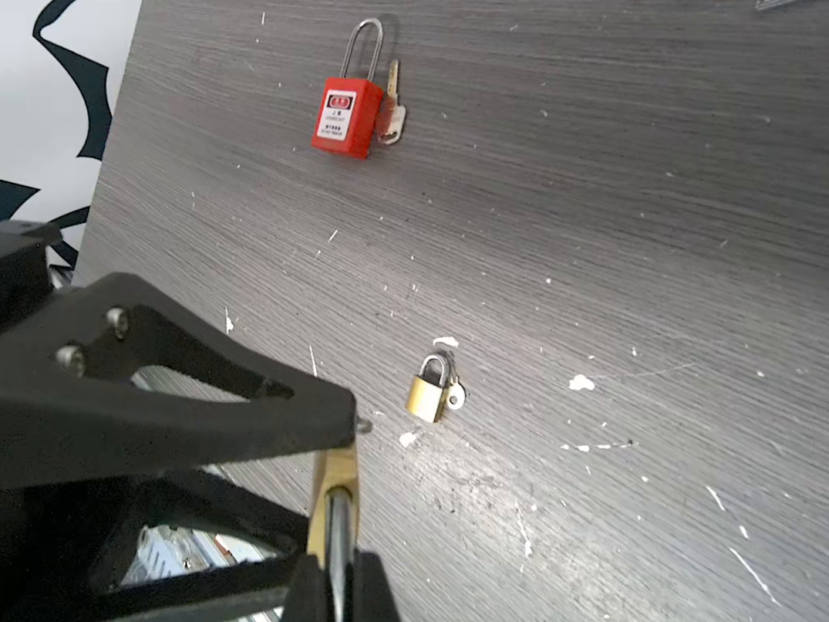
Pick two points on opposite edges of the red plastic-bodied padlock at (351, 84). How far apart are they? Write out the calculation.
True size ~ 4.0 cm
Edges: (328, 78), (383, 92)
Apparent size = sqrt((383 - 328)**2 + (92 - 78)**2) = 57 px
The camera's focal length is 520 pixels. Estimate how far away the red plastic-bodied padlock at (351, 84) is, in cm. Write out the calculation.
Distance from the camera = focal length * true size / apparent size = 520 * 4.0 / 57 = 36.5 cm
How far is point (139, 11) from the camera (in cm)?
60.3
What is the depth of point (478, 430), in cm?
28.3
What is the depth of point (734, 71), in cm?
22.3
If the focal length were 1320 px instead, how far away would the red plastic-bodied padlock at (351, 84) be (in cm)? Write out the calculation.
Distance from the camera = focal length * true size / apparent size = 1320 * 4.0 / 57 = 92.6 cm
